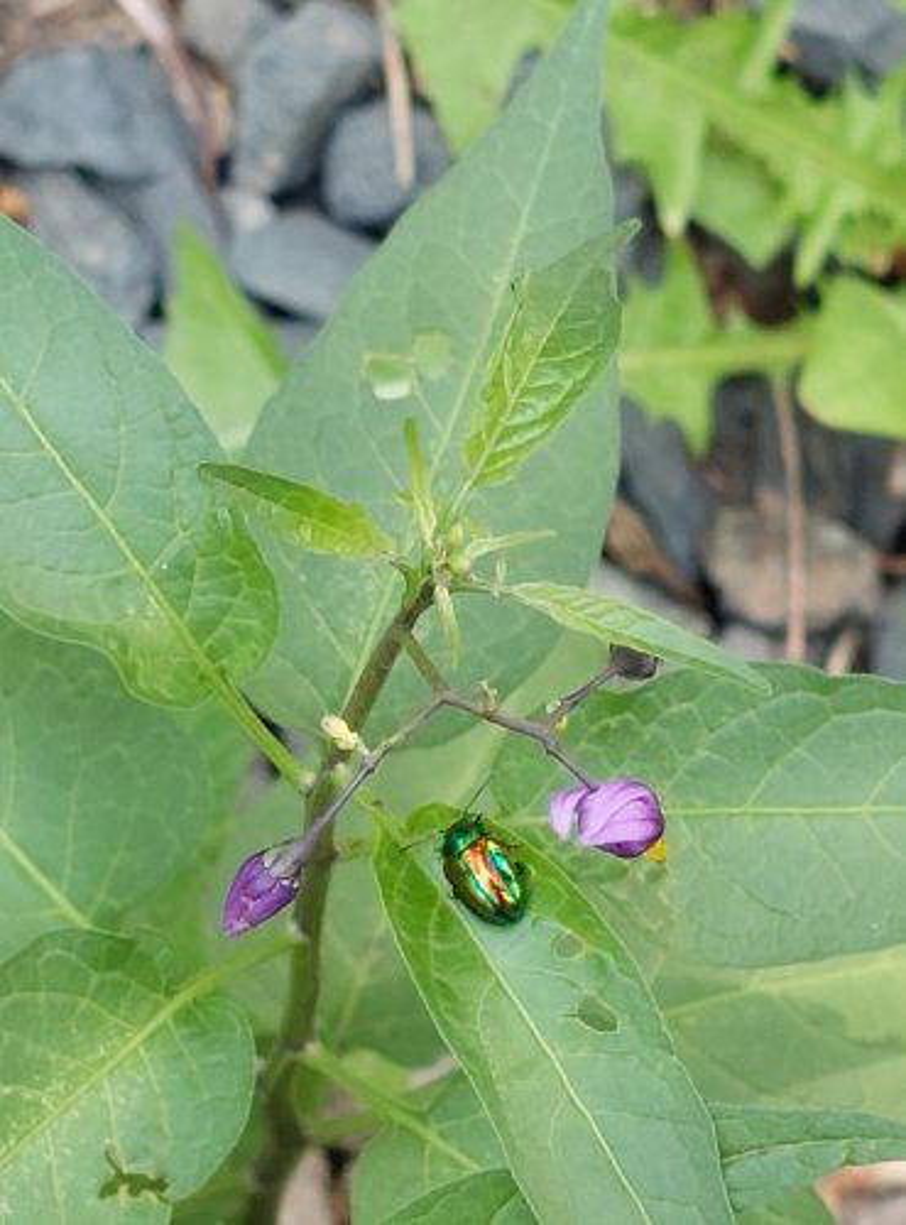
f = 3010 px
The green stem near [258, 731] appears at a camera distance of 27.1 centimetres.
The plant stem near [508, 716] appears at a camera distance of 25.3 centimetres.
The iridescent green beetle appears at a camera distance of 25.6 centimetres.
